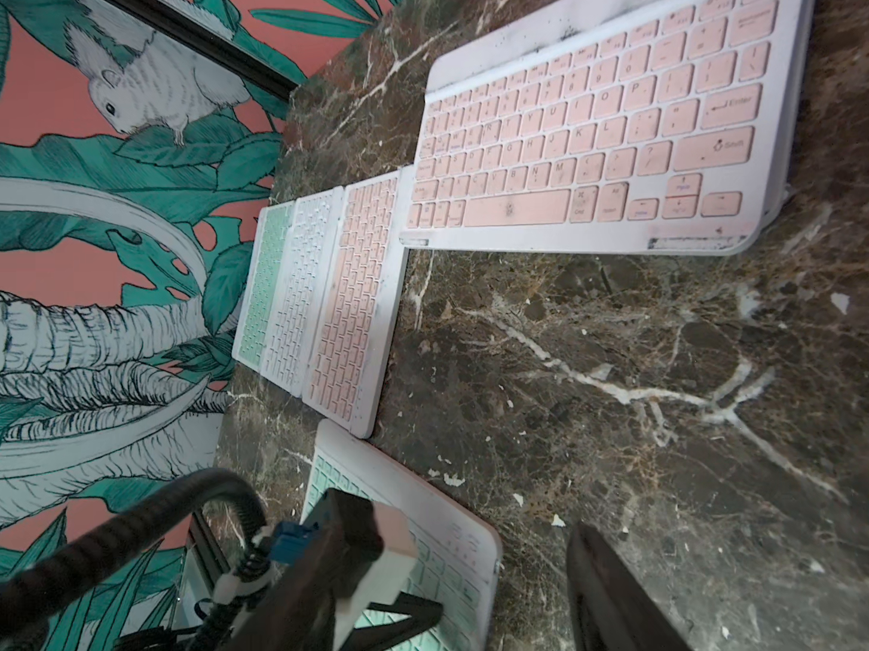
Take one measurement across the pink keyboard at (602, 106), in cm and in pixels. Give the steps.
Actual size ~ 12.0 cm
Opposite edges: (602, 25), (602, 251)
Size in pixels = 251 - 25 = 226 px
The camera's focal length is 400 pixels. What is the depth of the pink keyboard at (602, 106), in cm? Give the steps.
Depth = focal length * actual size / size in pixels = 400 * 12.0 / 226 = 21.2 cm
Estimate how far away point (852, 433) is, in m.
0.151
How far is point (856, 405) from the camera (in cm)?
15.2
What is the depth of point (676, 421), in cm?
19.4
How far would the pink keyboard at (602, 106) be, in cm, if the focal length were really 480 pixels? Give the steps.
Depth = focal length * actual size / size in pixels = 480 * 12.0 / 226 = 25.5 cm
